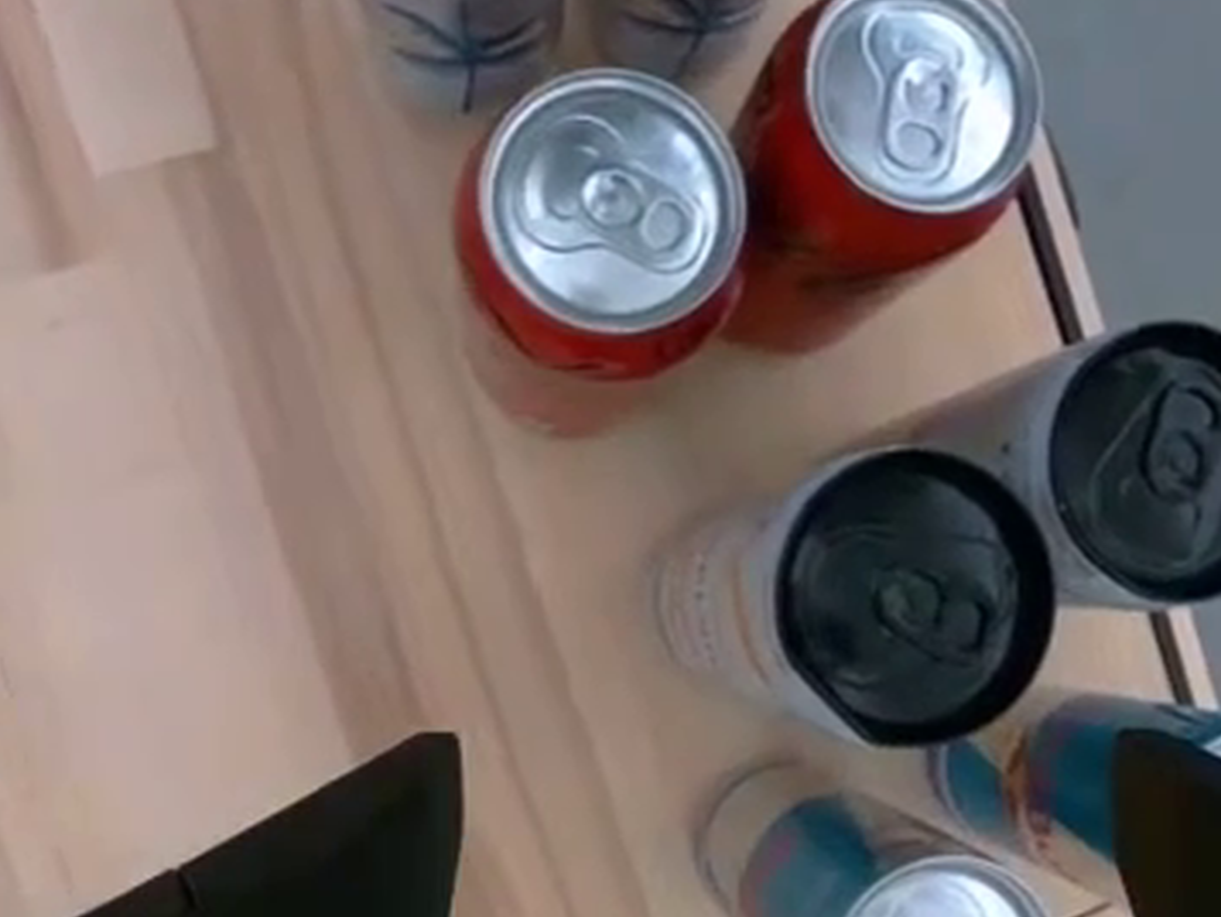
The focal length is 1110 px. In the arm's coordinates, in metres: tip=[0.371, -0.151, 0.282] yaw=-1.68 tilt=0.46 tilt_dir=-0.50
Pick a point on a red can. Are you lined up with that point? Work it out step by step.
Red can: pixel (894, 100)
Where the gripper would land: (584, 687)
Offset right in the picture ≈ 0.055 m
Offset up in the picture ≈ 0.131 m
Picture right, in the arm's axes = (cos(yaw), sin(yaw)) = (cos(-1.68), sin(-1.68)) = (-0.109, -0.994)
Picture up, in the arm's axes = (-sin(yaw), cos(yaw)) = (0.994, -0.109)
Move = offset right × picture right + offset up × picture up = 0.055 × (-0.109, -0.994) + 0.131 × (0.994, -0.109) = (0.124, -0.069) m
Target = tip + move = (0.371, -0.151) + (0.124, -0.069) = (0.495, -0.220) m
Length of the move = √(0.124² + (-0.069)²) = 0.142 m
Lined up (within 0.02 m)? 0.142 ≥ 0.02, so no
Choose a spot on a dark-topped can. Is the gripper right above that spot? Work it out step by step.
Dark-topped can: pixel (856, 593)
Where the gripper would land: (584, 687)
Offset right in the picture ≈ 0.037 m
Offset up in the picture ≈ 0.022 m
Picture right, in the arm's axes = (cos(yaw), sin(yaw)) = (cos(-1.68), sin(-1.68)) = (-0.109, -0.994)
Picture up, in the arm's axes = (-sin(yaw), cos(yaw)) = (0.994, -0.109)
Move = offset right × picture right + offset up × picture up = 0.037 × (-0.109, -0.994) + 0.022 × (0.994, -0.109) = (0.018, -0.039) m
Target = tip + move = (0.371, -0.151) + (0.018, -0.039) = (0.389, -0.190) m
Length of the move = √(0.018² + (-0.039)²) = 0.043 m
Lined up (within 0.02 m)? 0.043 ≥ 0.02, so no
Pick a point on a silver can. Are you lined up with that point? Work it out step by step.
Silver can: pixel (470, 11)
Where the gripper would land: (584, 687)
Offset right in the picture ≈ -0.036 m
Offset up in the picture ≈ 0.175 m
Picture right, in the arm's axes = (cos(yaw), sin(yaw)) = (cos(-1.68), sin(-1.68)) = (-0.109, -0.994)
Picture up, in the arm's axes = (-sin(yaw), cos(yaw)) = (0.994, -0.109)
Move = offset right × picture right + offset up × picture up = -0.036 × (-0.109, -0.994) + 0.175 × (0.994, -0.109) = (0.178, 0.017) m
Target = tip + move = (0.371, -0.151) + (0.178, 0.017) = (0.549, -0.134) m
Length of the move = √(0.178² + 0.017²) = 0.179 m
Lined up (within 0.02 m)? 0.179 ≥ 0.02, so no
